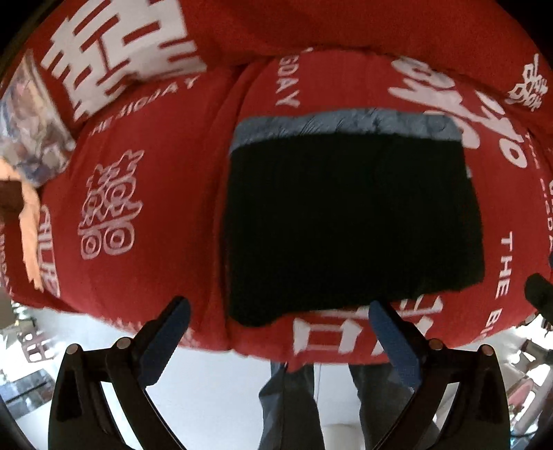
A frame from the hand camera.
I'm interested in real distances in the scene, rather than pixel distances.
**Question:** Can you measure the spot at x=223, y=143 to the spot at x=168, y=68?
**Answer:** about 0.204 m

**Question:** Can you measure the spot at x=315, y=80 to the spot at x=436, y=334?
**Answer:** about 0.417 m

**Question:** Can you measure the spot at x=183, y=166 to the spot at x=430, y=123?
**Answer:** about 0.318 m

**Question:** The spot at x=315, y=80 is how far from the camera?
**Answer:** about 0.260 m

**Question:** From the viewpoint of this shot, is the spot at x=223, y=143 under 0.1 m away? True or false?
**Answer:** false

